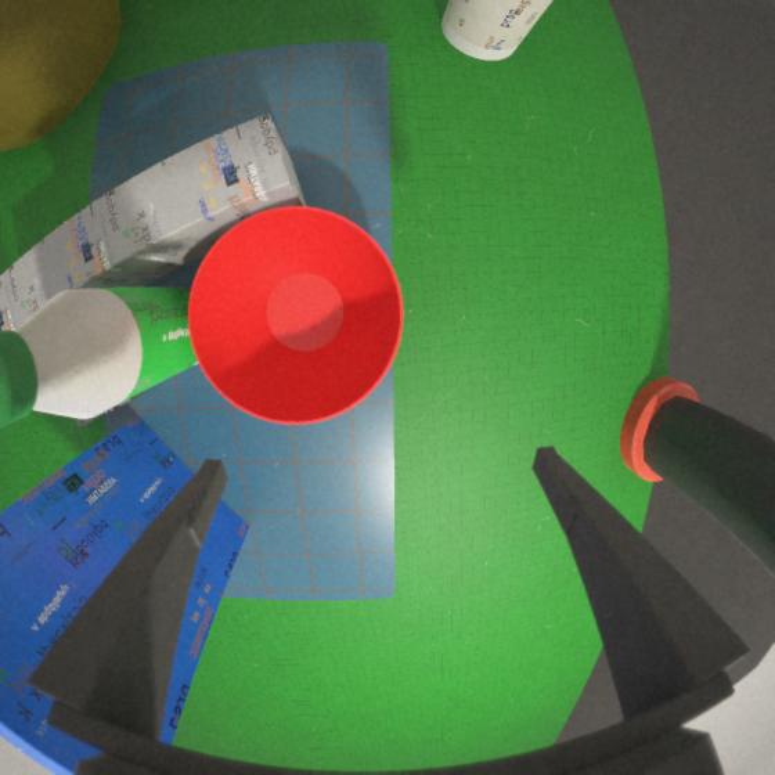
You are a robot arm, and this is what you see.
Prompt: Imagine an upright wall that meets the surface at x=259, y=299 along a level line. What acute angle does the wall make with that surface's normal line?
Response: roughly 44°

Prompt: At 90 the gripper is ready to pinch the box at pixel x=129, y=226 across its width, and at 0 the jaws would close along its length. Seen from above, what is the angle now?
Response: roughly 16°

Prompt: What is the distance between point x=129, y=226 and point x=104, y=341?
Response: roughly 0.072 m

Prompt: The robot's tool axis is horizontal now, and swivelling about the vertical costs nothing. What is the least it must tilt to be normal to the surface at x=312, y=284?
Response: roughly 90°

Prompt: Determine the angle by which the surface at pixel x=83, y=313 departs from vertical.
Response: roughly 23°

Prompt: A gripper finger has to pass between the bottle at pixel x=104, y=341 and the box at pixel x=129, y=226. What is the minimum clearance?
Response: roughly 0.011 m

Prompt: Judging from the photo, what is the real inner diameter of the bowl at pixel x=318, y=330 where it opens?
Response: roughly 0.108 m

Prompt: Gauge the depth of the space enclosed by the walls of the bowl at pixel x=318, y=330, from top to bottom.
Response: roughly 0.052 m

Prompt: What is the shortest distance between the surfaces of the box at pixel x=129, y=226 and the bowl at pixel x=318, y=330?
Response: roughly 0.003 m

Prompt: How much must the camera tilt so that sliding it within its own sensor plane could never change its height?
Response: roughly 15°

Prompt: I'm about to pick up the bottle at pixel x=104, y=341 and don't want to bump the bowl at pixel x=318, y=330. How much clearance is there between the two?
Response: roughly 0.004 m

